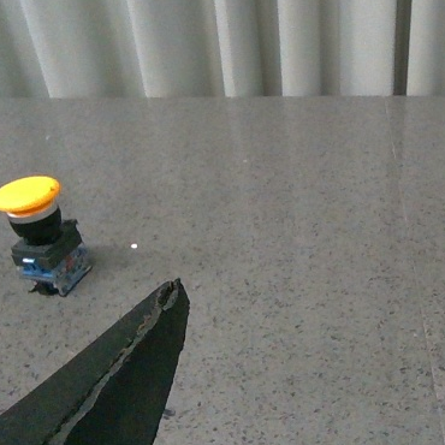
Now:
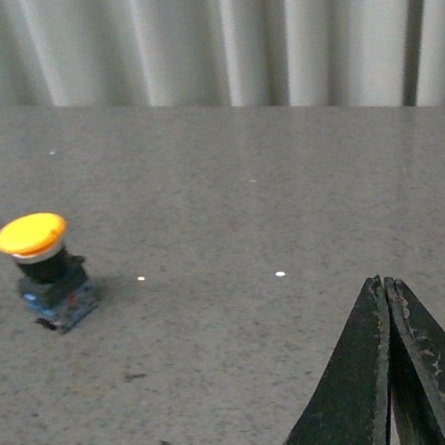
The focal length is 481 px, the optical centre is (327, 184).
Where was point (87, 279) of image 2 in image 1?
[81, 242]
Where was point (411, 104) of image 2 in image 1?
[402, 93]
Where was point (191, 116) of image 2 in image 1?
[185, 105]
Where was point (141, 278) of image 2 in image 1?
[134, 246]
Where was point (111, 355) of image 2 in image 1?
[103, 313]
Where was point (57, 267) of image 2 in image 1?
[53, 228]
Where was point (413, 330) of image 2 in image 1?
on the gripper
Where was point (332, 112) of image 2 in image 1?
[324, 101]
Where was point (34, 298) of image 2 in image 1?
[31, 261]
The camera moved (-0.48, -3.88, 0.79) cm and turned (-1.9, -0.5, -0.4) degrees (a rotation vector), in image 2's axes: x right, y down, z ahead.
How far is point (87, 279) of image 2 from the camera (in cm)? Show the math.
Match in image 1: (81, 242)
Lens distortion: small
With the camera's turn undone = (81, 242) rotated by (1.9, 0.5, 0.4) degrees = (87, 224)
Parallax in y = 224 - 279 = -55 px
Pixels from centre = 224 - 184 = 40 px
Depth = (focal length × move down - pixels from centre × move ahead) / parallax = (481 × (-3.88) - 40 × 0.79) / (-55) = (-1866.28 - 31.6) / (-55) = -1897.88 / (-55) = 34.5 cm
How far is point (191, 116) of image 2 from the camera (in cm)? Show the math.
Match in image 1: (185, 105)
Lens distortion: small
With the camera's turn undone = (185, 105) rotated by (1.9, 0.5, 0.4) degrees = (189, 88)
Parallax in y = 88 - 116 = -28 px
Pixels from centre = 88 - 184 = -96 px
Depth = (focal length × move down - pixels from centre × move ahead) / parallax = (481 × (-3.88) - (-96) × 0.79) / (-28) = (-1866.28 - (-75.84)) / (-28) = -1790.44 / (-28) = 63.9 cm
